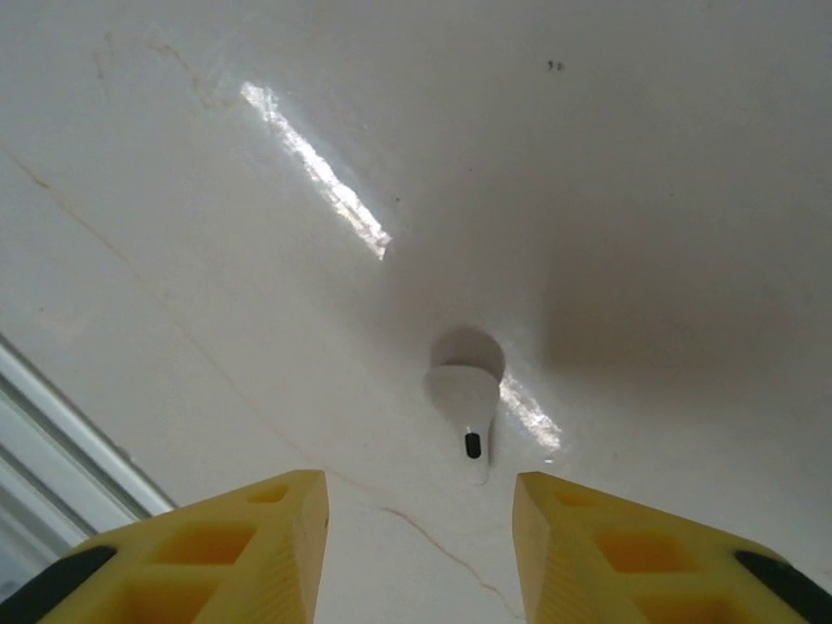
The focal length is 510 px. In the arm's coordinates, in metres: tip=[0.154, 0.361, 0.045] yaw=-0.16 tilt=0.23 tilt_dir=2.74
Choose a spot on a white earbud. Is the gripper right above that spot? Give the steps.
White earbud: pixel (463, 393)
Spot straight below the gripper: (446, 410)
Gap right in the image ≈ 0.003 m
Gap up in the image ≈ 0.006 m
Image right, in the arm's axes = (cos(yaw), sin(yaw)) = (cos(-0.16), sin(-0.16)) = (0.987, -0.159)
Image up, in the arm's axes = (-sin(yaw), cos(yaw)) = (0.159, 0.987)
Move = gap right × image right + gap up × image up = 0.003 × (0.987, -0.159) + 0.006 × (0.159, 0.987) = (0.004, 0.005) m
Goal = tip + move = (0.154, 0.361) + (0.004, 0.005) = (0.158, 0.366) m
Length of the move = √(0.004² + 0.005²) = 0.006 m
Lined up (within 0.02 m)? 0.006 < 0.02, so yes
